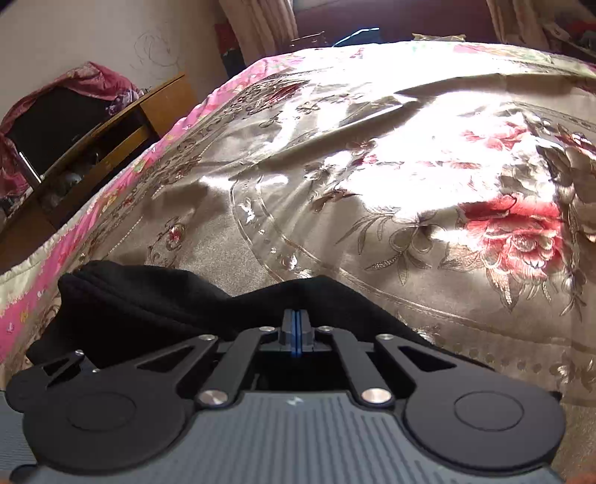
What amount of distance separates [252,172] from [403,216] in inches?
7.94

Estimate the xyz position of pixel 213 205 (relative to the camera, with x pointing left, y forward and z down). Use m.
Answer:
(0.090, 0.297, -0.047)

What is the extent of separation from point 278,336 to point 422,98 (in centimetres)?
40.5

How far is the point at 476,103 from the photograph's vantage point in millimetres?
286

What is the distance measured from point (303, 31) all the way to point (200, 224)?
206.0 centimetres

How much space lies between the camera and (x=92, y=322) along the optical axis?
18.9 cm

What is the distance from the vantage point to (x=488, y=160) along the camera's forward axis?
0.208 meters

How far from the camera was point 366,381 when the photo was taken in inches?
2.38

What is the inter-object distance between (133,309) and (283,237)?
0.142 metres

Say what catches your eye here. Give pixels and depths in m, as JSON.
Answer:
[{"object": "pants", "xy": [148, 309], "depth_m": 0.188}, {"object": "wooden cabinet", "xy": [111, 138], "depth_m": 1.026}, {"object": "bedspread", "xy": [409, 168], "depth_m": 0.242}]

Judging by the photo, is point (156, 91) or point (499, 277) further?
point (156, 91)

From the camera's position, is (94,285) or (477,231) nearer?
(477,231)

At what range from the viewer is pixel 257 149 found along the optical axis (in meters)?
0.378

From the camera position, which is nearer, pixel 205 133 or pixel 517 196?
pixel 517 196

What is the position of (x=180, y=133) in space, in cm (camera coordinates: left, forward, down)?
(32.5, 69.4, -32.6)

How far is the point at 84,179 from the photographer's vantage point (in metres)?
0.891

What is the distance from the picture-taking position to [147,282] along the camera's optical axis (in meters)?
0.214

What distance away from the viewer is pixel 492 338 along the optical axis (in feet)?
0.388
